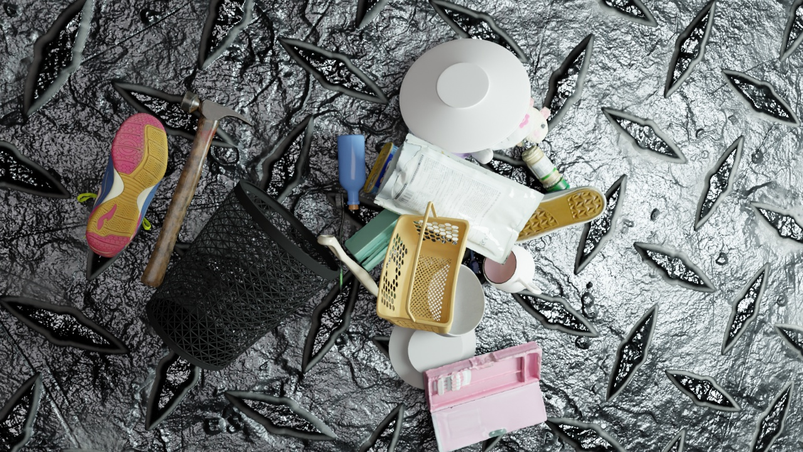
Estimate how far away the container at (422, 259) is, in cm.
93.0
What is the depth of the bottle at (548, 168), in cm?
110.1
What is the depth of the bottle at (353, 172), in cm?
102.1
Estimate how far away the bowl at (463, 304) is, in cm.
106.0
